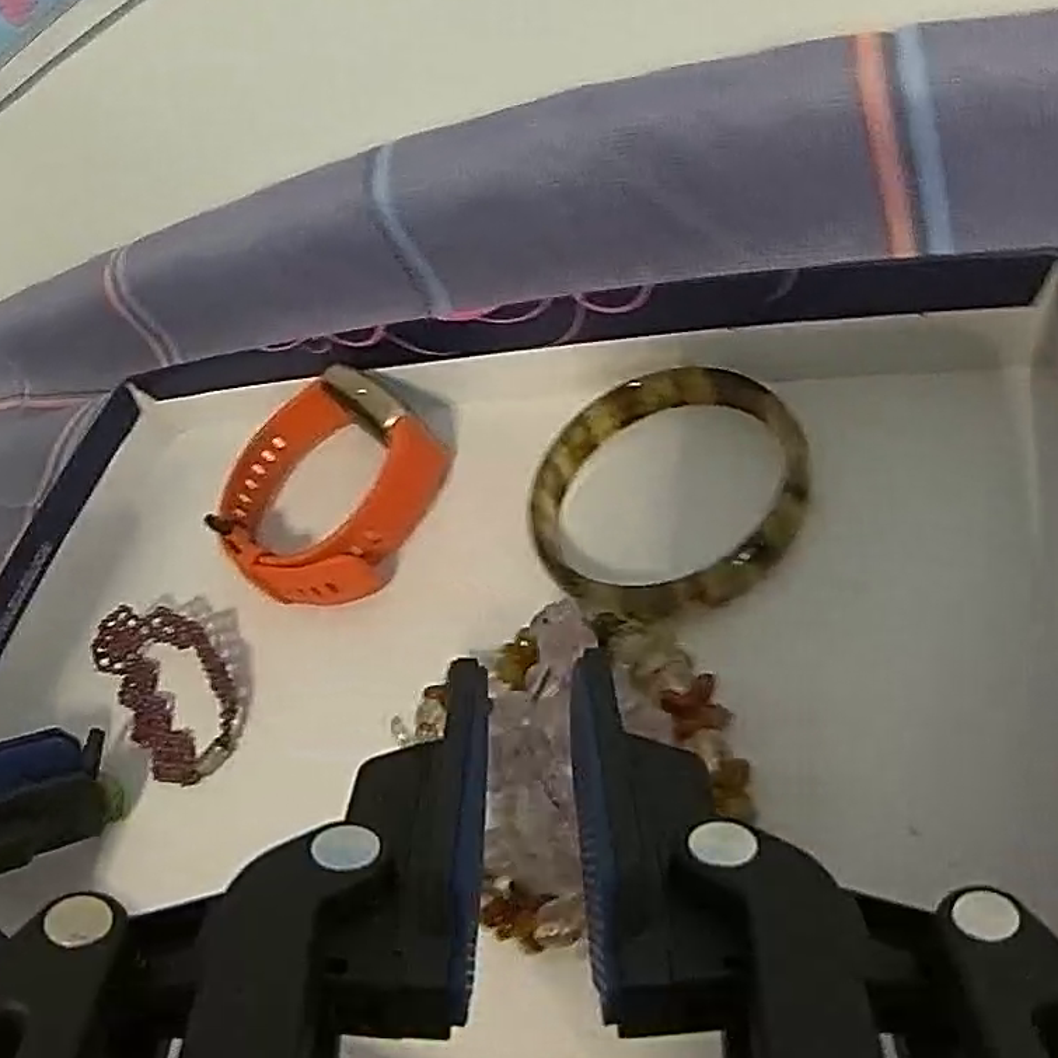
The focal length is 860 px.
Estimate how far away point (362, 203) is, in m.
0.29
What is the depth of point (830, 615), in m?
0.15
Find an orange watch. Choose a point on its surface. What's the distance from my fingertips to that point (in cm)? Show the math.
Where the fingertips would meet: at (525, 708), depth ≈ 12.9 cm
Orange watch: at (346, 562), depth ≈ 19.8 cm
Ahead = object depth − fingertip depth = 19.8 − 12.9 = 6.9 cm
Right of the fingertips ≈ -4.1 cm
Down from the fingertips ≈ -1.5 cm
Straight-line distance = √(ahead² + right² + down²) = √(6.9² + (-4.1)² + (-1.5)²) = 8.2 cm
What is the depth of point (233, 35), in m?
0.27
